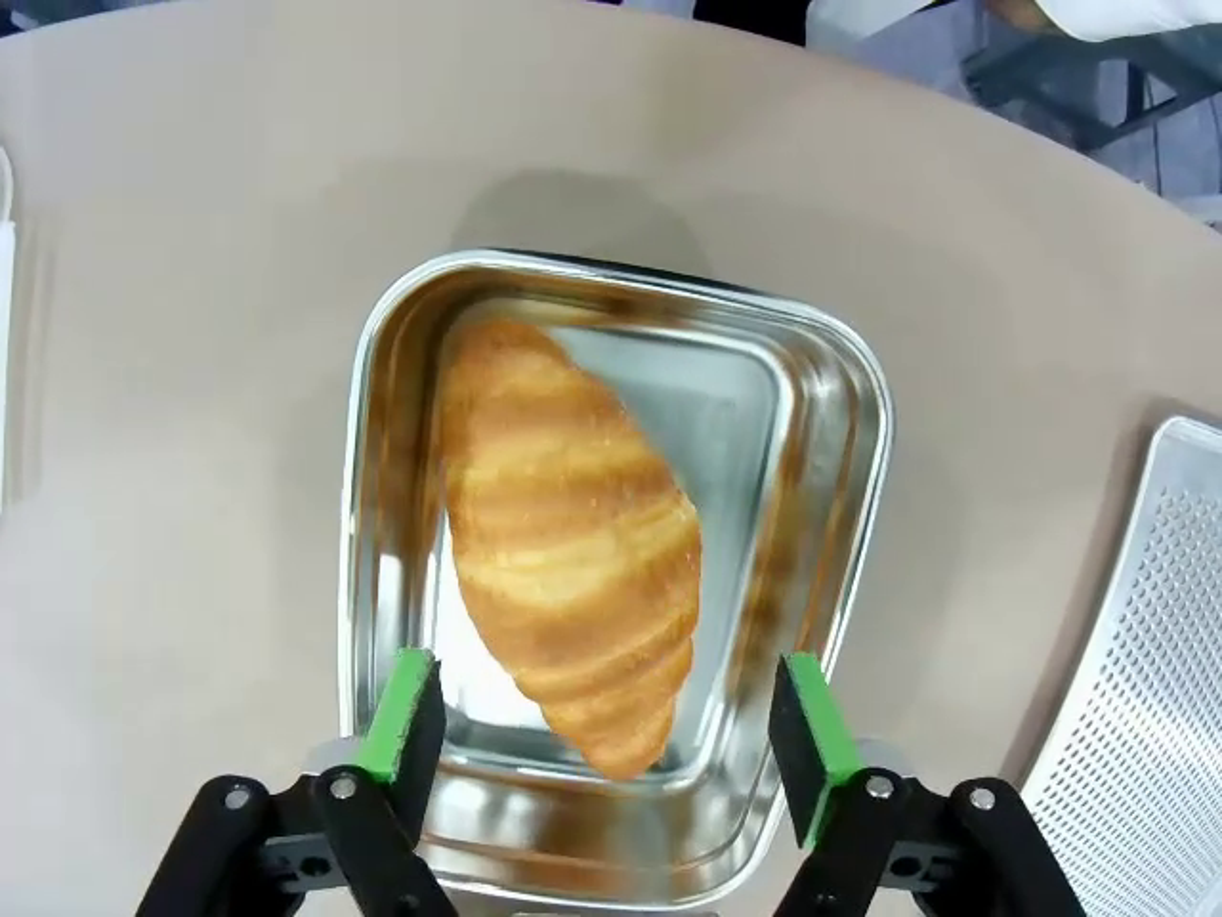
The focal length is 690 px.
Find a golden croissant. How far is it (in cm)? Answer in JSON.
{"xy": [568, 539], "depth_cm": 17.0}
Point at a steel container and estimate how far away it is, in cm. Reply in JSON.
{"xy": [837, 440], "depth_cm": 17.7}
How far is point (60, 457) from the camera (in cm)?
20.9
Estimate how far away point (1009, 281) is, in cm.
19.9
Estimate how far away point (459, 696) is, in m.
0.230
